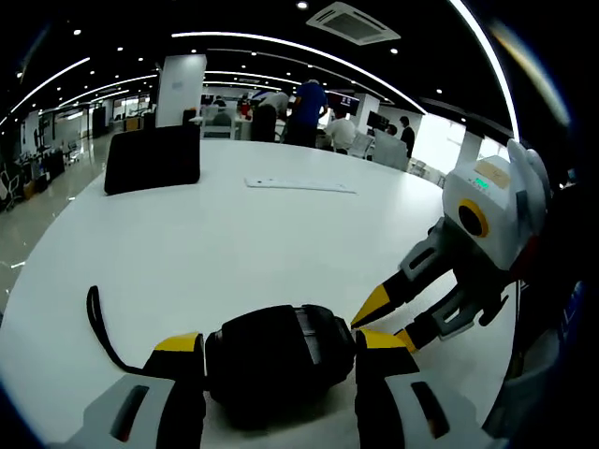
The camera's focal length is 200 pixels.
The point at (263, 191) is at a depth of 0.393 m.
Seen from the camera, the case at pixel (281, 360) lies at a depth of 0.067 m.
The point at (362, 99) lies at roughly 4.977 m from the camera.
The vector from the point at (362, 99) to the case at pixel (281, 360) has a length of 7.083 m.
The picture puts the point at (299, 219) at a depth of 0.327 m.
